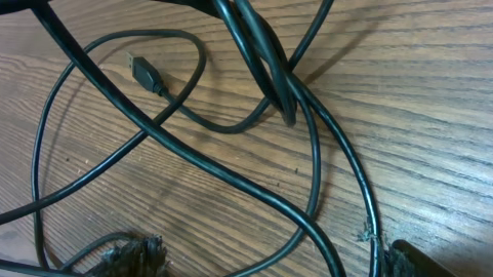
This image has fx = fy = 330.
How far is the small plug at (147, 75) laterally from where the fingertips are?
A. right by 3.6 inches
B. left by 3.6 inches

B

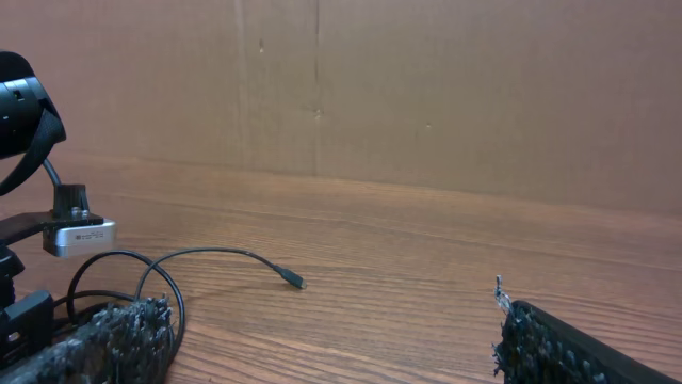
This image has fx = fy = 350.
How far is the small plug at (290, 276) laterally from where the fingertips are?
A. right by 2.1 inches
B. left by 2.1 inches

B

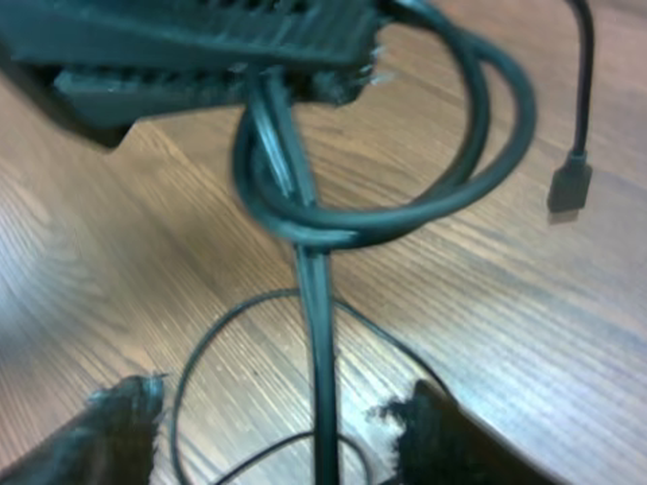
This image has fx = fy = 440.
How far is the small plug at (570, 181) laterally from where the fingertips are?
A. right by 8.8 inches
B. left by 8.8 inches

A

